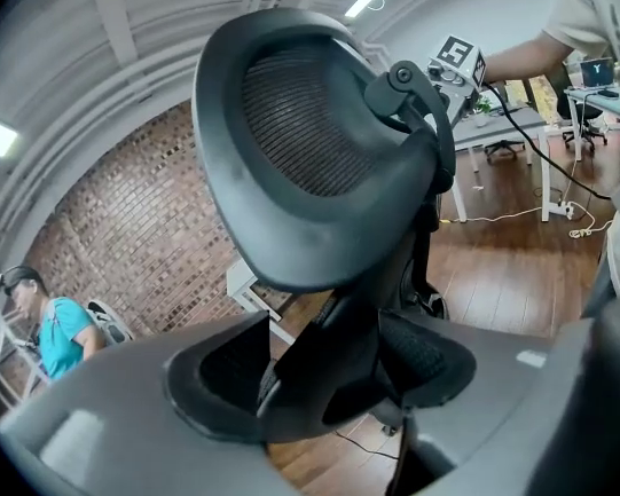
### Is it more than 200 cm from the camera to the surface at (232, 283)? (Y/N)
N

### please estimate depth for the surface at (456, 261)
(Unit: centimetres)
Approximately 106.6 cm.

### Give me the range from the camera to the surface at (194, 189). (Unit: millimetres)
Estimated at 1423 mm.

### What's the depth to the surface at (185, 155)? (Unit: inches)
It's 52.4 in away.

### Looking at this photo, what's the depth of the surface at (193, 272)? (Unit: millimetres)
1518 mm, roughly.

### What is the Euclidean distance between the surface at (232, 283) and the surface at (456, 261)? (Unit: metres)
Best guess: 1.740 m.

